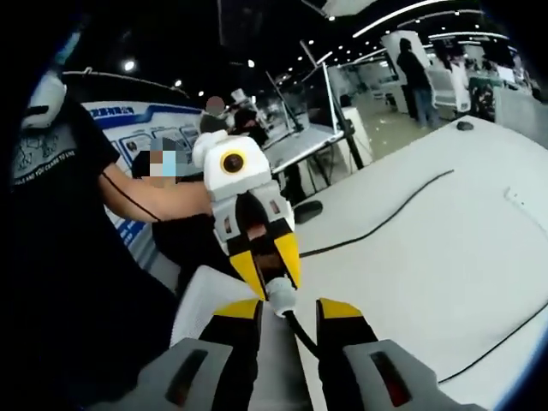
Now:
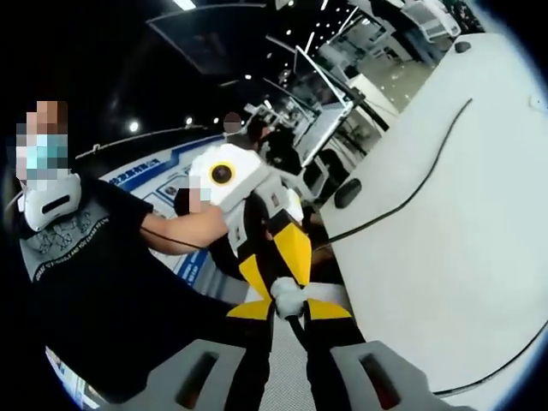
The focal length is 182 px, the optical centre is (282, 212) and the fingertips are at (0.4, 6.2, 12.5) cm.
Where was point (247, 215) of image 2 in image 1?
[239, 211]
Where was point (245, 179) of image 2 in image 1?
[250, 176]
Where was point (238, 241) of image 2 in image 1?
[228, 234]
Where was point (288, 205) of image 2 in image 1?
[287, 216]
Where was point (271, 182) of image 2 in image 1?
[271, 189]
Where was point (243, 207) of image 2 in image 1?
[235, 202]
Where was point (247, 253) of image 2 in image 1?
[241, 248]
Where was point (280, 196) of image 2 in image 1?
[280, 205]
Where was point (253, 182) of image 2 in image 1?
[255, 182]
